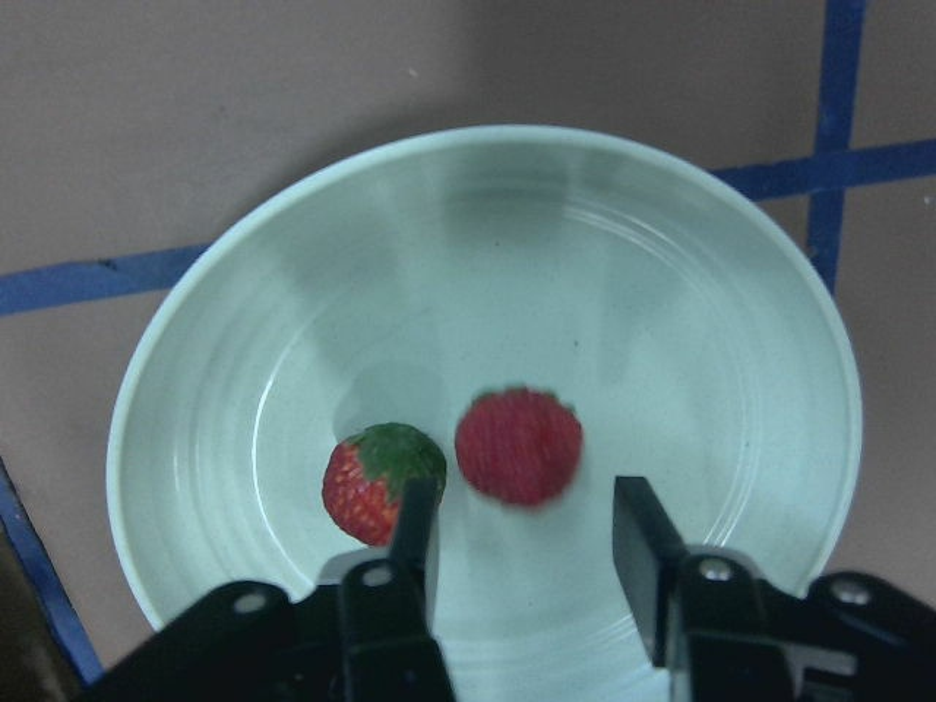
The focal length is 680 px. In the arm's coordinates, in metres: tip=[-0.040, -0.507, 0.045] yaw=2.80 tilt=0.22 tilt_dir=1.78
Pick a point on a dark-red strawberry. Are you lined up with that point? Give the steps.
Dark-red strawberry: at (372, 464)
Spot straight below the gripper: (510, 447)
Gap right in the picture ≈ -0.036 m
Gap up in the picture ≈ 0.006 m, ignoring height (the point only appears below the landing spot because of the viewpoint)
Picture right, in the arm's axes = (cos(yaw), sin(yaw)) = (cos(2.80), sin(2.80)) = (-0.942, 0.335)
Picture up, in the arm's axes = (-sin(yaw), cos(yaw)) = (-0.335, -0.942)
Move = gap right × picture right + gap up × picture up = -0.036 × (-0.942, 0.335) + 0.006 × (-0.335, -0.942) = (0.032, -0.018) m
Goal = tip + move = (-0.040, -0.507) + (0.032, -0.018) = (-0.008, -0.525) m
Length of the move = √(0.032² + (-0.018)²) = 0.037 m
Lined up (within 0.02 m)? 0.037 ≥ 0.02, so no
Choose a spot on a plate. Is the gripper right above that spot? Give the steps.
Plate: at (443, 266)
Spot straight below the gripper: (510, 447)
Gap right in the picture ≈ -0.017 m
Gap up in the picture ≈ 0.050 m
Picture right, in the arm's axes = (cos(yaw), sin(yaw)) = (cos(2.80), sin(2.80)) = (-0.942, 0.335)
Picture up, in the arm's axes = (-sin(yaw), cos(yaw)) = (-0.335, -0.942)
Move = gap right × picture right + gap up × picture up = -0.017 × (-0.942, 0.335) + 0.050 × (-0.335, -0.942) = (-0.001, -0.053) m
Goal = tip + move = (-0.040, -0.507) + (-0.001, -0.053) = (-0.041, -0.560) m
Length of the move = √((-0.001)² + (-0.053)²) = 0.053 m
Lined up (within 0.02 m)? 0.053 ≥ 0.02, so no
